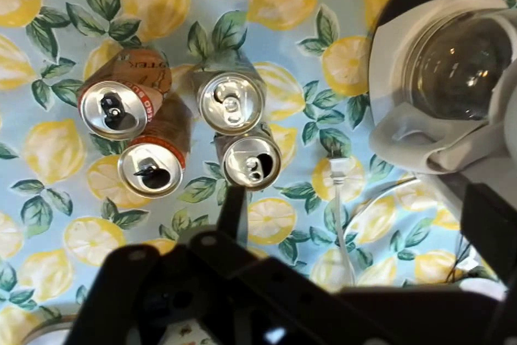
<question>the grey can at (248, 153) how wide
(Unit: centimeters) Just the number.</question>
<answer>5.4</answer>
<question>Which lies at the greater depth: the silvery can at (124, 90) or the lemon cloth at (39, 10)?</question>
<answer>lemon cloth</answer>
